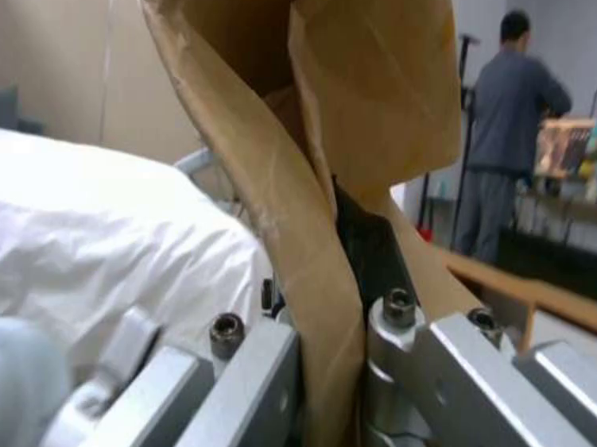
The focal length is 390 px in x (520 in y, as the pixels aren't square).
**Which one is deeper in the image, the spot at pixel (240, 256) or the spot at pixel (515, 117)?**
The spot at pixel (515, 117).

**How far does the spot at pixel (182, 219) sit from the spot at pixel (557, 144) (metres)? Roughly is fine.**
3.0 m.

**Of the spot at pixel (182, 219) and the spot at pixel (465, 225), which lies nearer to the camera?**
The spot at pixel (182, 219).

**Give the depth of the spot at pixel (557, 144) relative to the camera. (Unit: metres) Roughly is fine.**
2.8 m.

**What is the true 3D distance from the spot at pixel (515, 117) to the spot at pixel (240, 256) (metres)? Roughly is fine.**
2.4 m.

**Quick one: depth of the spot at pixel (521, 96) (metres)? Roughly is fine.**
2.4 m.

**What's the as-the-crow-flies distance from the spot at pixel (465, 225) to the spot at pixel (521, 96) (metres)? Roughly is fine.**
0.7 m.

**What's the depth to the spot at pixel (564, 179) (metres)? Roughly is fine.**
2.8 m.

